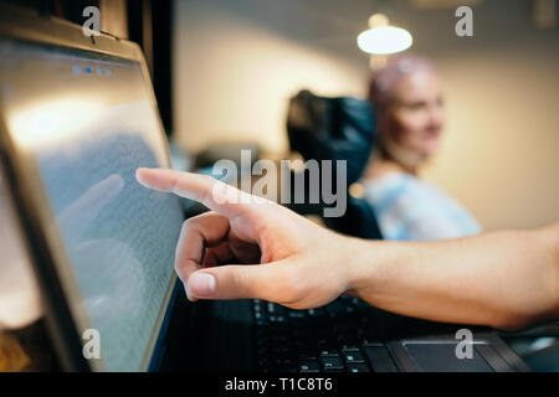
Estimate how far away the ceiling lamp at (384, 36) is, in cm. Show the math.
Edges: (356, 37), (412, 37)
Actual size ≈ 18.9 cm
Size in pixels = 412 - 356 = 56 px
Focal length ≈ 390 px
Distance from the camera = focal length * actual size / size in pixels = 390 * 18.9 / 56 = 131.6 cm
